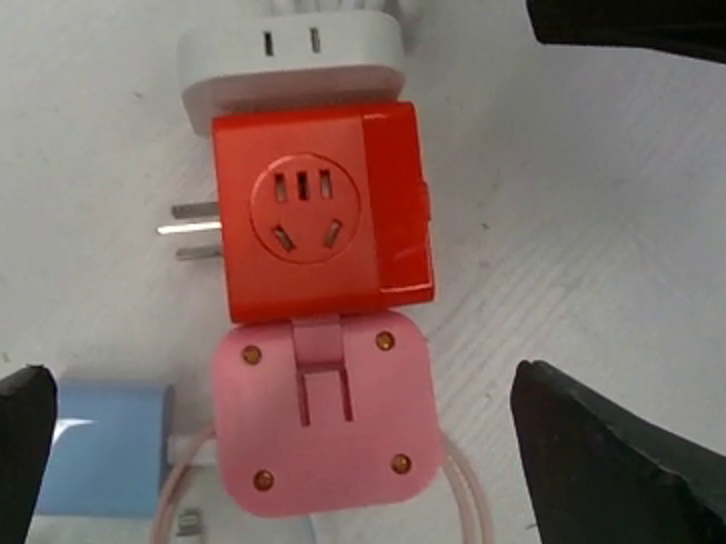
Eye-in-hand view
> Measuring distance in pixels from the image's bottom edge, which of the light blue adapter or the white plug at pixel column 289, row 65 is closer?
The light blue adapter
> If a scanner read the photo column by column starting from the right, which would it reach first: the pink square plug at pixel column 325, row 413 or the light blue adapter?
The pink square plug
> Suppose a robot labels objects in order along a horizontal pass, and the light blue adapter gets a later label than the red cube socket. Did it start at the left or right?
Right
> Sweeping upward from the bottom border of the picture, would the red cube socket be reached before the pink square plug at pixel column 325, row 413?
No
